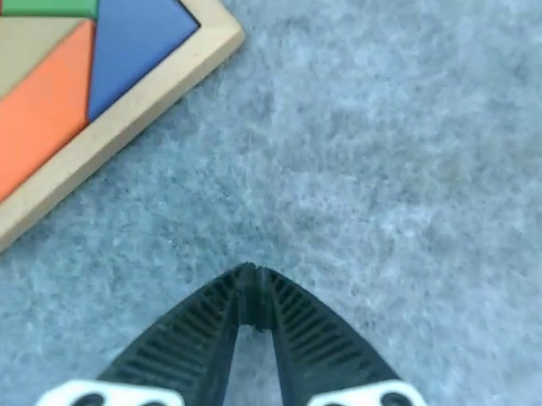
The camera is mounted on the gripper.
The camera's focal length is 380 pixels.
1. What's the z-distance of point (x=489, y=320) from the camera?
[1] 0.246 m
[2] 0.353 m
[3] 0.119 m
[4] 0.171 m
3
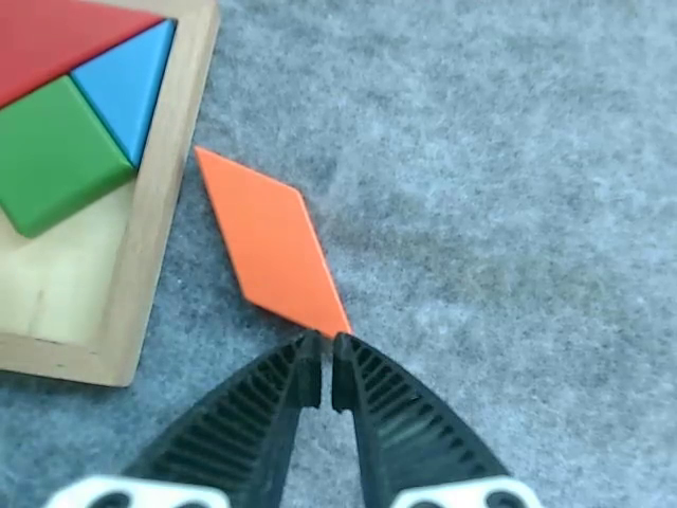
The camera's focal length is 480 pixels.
2. What's the z-distance of point (x=204, y=103) from the camera?
[1] 0.330 m
[2] 0.153 m
[3] 0.713 m
2
